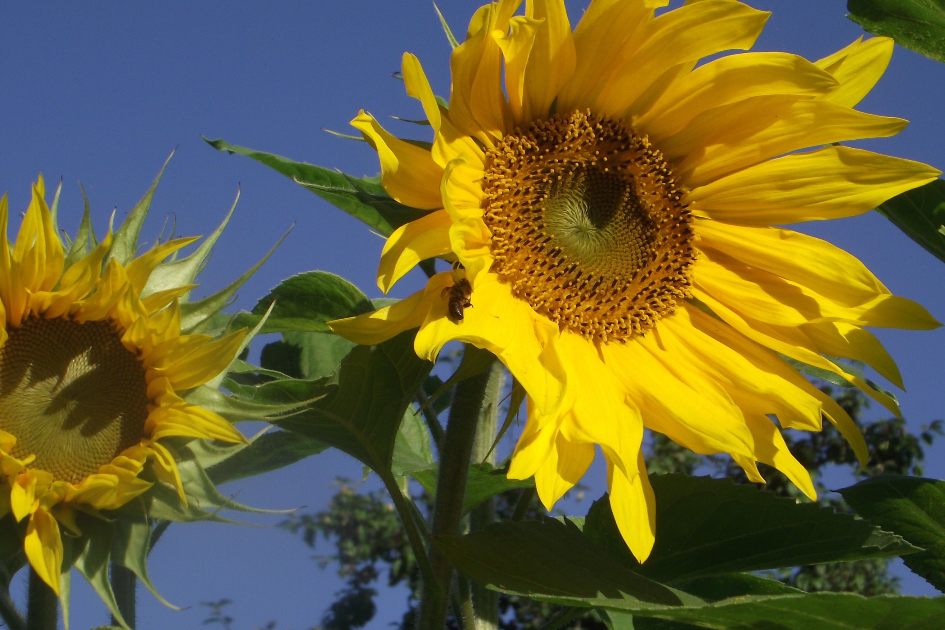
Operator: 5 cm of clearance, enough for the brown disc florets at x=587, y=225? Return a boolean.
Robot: False
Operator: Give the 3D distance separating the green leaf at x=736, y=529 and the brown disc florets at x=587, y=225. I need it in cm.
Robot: roughly 14.5 cm
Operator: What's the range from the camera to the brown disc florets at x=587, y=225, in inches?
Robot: Roughly 27.7 in.
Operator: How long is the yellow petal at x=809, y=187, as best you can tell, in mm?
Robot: I'd put the yellow petal at x=809, y=187 at 98 mm.
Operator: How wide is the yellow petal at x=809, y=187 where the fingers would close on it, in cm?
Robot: Close to 2.6 cm.
